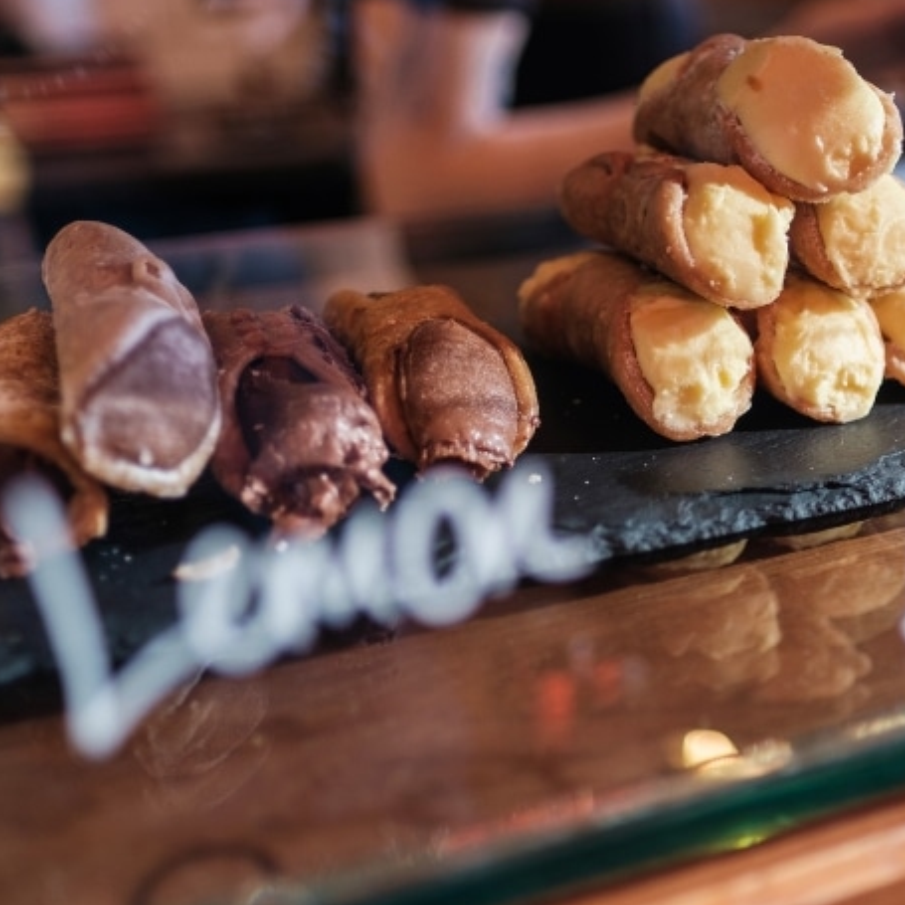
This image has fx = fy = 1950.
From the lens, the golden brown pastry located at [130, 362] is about 50 centimetres away.
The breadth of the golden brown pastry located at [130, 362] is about 4 centimetres.
